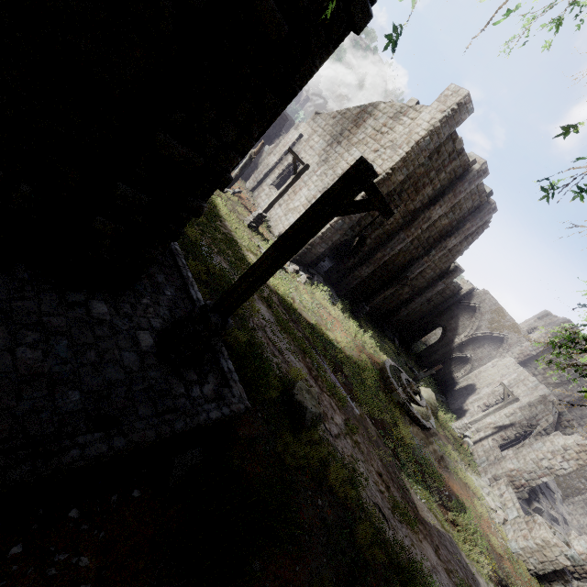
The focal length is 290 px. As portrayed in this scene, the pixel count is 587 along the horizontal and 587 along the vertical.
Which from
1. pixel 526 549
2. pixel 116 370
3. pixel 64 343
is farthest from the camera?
pixel 526 549

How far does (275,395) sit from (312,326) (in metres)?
5.85

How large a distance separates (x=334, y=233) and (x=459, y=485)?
14280mm

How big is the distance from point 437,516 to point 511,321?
25.4 metres

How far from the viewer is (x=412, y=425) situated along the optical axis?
47.8 ft

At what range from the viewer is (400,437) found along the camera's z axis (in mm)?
12469

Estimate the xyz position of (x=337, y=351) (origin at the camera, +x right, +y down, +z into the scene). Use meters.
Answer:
(2.03, 2.71, 13.66)

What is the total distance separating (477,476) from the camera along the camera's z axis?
54.3ft

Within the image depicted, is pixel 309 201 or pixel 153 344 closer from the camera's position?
pixel 153 344

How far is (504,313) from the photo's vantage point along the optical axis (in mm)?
28891

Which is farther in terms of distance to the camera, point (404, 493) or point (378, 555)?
point (404, 493)

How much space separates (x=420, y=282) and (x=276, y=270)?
23.9m

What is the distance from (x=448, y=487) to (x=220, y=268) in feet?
43.9

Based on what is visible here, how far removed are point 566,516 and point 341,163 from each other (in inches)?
1269

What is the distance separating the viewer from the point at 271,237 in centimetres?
1928

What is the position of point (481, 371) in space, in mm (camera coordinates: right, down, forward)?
(19412, 8116, 30375)

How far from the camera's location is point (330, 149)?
65.2ft

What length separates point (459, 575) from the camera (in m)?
8.80

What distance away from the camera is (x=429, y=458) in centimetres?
1328

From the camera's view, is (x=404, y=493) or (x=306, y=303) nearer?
(x=404, y=493)

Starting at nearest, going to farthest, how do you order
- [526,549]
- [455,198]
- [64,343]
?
[64,343], [526,549], [455,198]

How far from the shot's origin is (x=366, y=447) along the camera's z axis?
9945mm

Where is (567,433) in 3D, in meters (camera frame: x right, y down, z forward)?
(18.85, 9.63, 20.20)
